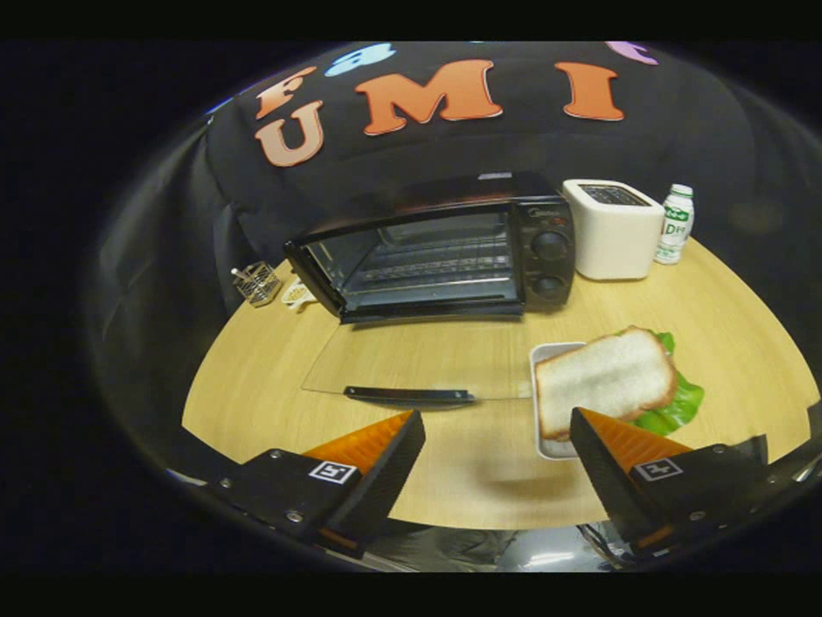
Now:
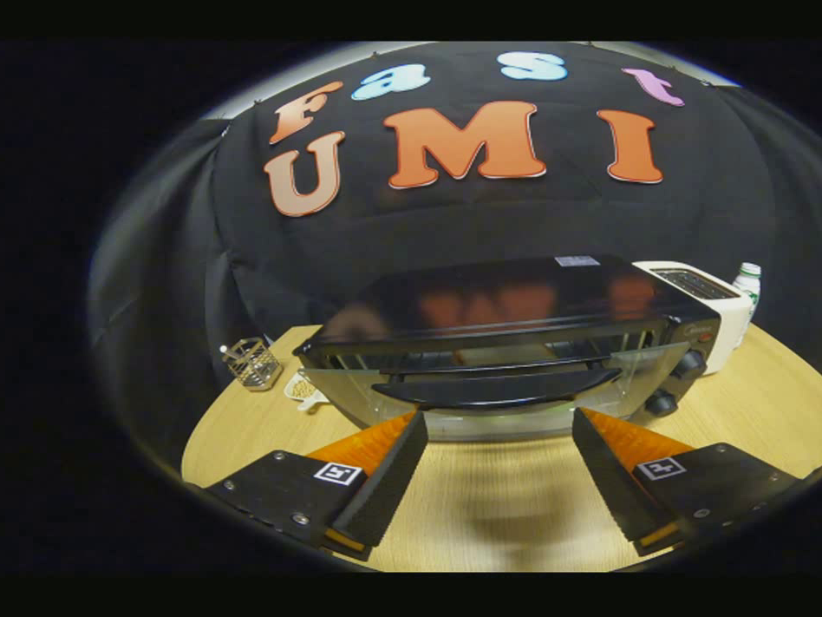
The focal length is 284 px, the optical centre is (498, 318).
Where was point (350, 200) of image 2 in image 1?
[333, 147]
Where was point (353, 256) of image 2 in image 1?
[339, 193]
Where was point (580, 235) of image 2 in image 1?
[537, 161]
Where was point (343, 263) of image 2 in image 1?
[331, 199]
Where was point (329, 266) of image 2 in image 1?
[320, 204]
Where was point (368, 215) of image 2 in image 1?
[349, 158]
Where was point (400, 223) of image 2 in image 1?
[376, 161]
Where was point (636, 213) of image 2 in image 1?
[595, 143]
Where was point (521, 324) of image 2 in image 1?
[404, 229]
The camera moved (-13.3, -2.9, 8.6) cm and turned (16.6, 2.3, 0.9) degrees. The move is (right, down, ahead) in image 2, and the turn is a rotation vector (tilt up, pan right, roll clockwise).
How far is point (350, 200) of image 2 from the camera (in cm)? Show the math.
In image 1: (333, 147)
Lens distortion: too large to triangulate
Estimated depth ≈ 61.7 cm
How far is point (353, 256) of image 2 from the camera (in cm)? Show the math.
In image 1: (339, 193)
Lens distortion: too large to triangulate
Estimated depth ≈ 70.1 cm
